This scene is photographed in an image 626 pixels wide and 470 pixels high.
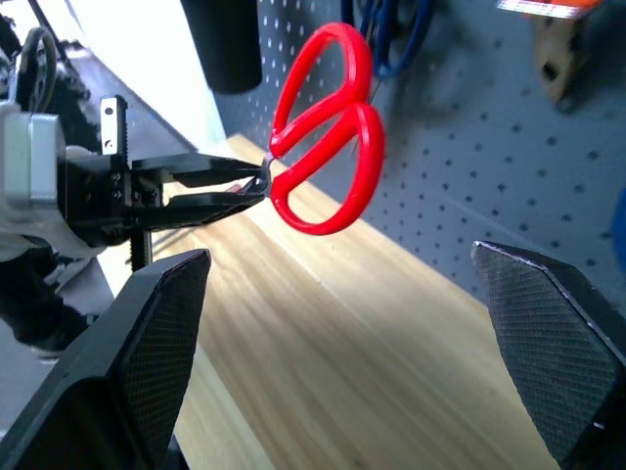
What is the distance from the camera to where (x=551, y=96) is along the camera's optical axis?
0.21m

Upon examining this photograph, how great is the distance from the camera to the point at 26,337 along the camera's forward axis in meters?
1.01

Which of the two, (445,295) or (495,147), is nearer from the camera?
(495,147)

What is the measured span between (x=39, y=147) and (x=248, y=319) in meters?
0.27

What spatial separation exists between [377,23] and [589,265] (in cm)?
22.8

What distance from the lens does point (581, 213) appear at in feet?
0.84

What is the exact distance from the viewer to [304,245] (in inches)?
18.44

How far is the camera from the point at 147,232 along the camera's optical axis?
24.5 cm

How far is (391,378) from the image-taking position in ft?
1.09

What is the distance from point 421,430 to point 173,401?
275 mm

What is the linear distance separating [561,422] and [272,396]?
301mm

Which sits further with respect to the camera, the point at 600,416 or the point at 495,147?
the point at 495,147

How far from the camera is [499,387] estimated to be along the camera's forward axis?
1.013 ft

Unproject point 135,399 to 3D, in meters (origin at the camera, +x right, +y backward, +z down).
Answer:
(-0.028, -0.062, 0.027)

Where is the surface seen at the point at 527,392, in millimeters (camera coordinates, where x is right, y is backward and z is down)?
(47, -80, 33)

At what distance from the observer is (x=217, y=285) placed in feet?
1.46

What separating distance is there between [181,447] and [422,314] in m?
0.24

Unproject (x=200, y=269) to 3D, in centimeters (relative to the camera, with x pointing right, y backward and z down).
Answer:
(-2.7, -9.8, 0.9)

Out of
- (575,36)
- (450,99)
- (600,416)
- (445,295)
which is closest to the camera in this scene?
(600,416)

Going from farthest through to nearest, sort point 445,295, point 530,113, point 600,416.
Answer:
point 445,295
point 530,113
point 600,416

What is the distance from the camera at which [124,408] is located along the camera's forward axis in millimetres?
60

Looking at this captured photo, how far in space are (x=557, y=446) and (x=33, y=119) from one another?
21.7 cm
